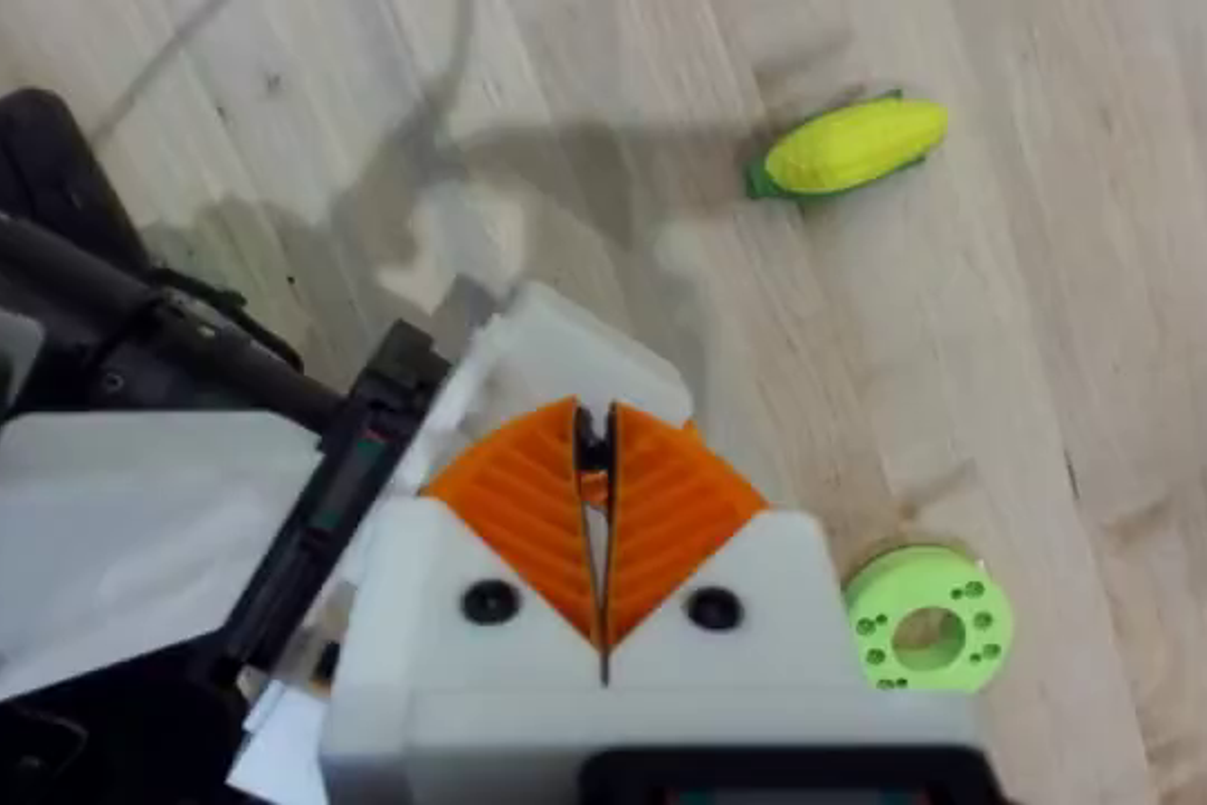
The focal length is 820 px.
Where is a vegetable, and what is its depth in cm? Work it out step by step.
Location: (854, 146)
Endpoints: (746, 181), (947, 114)
Span in pixels = sqrt((947 - 746)**2 + (181 - 114)**2) = 212 px
Physical span ~ 9.1 cm
Distance from the camera = focal length * physical span / span in pixels = 820 * 9.1 / 212 = 35.2 cm
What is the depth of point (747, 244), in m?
0.388
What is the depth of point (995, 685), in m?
0.454
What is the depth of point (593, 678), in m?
0.108
